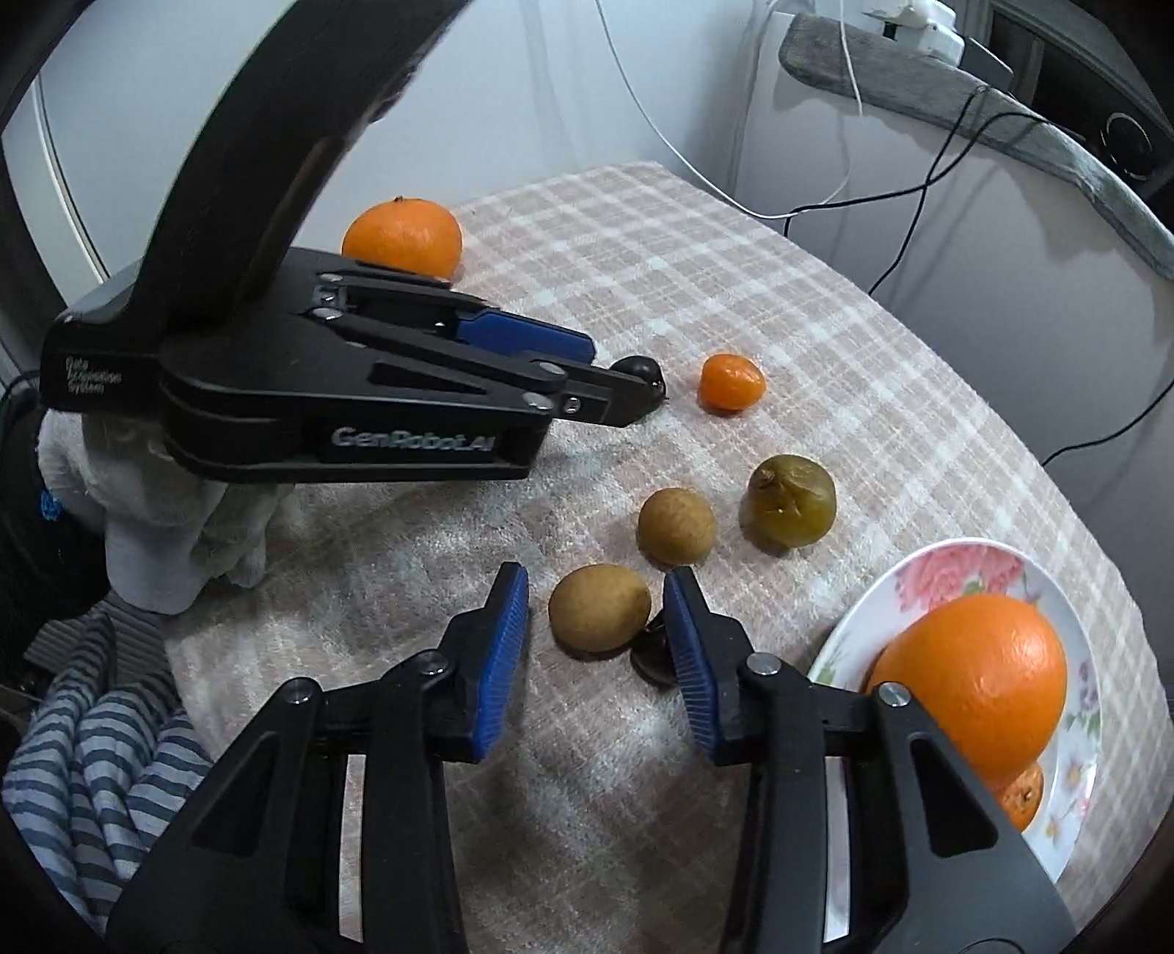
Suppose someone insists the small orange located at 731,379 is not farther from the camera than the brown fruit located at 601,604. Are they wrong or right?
wrong
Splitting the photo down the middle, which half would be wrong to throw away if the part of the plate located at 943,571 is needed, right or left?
right
